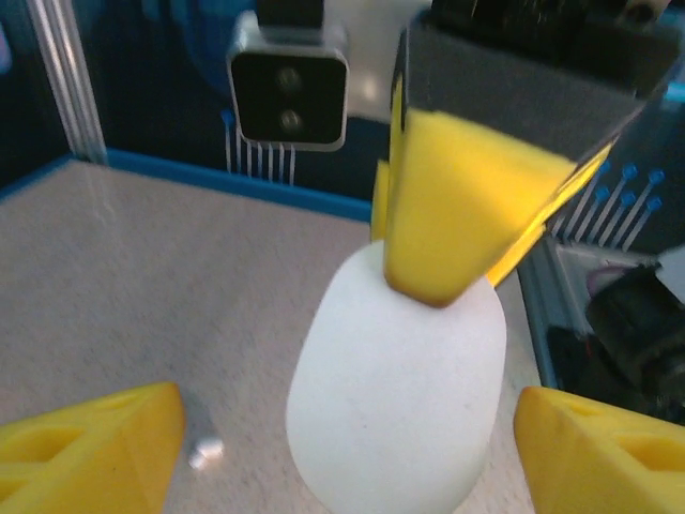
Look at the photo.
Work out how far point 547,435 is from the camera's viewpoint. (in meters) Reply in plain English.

0.076 m or so.

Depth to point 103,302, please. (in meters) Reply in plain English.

Maybe 0.441 m.

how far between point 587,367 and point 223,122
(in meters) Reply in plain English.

Straight line: 0.591 m.

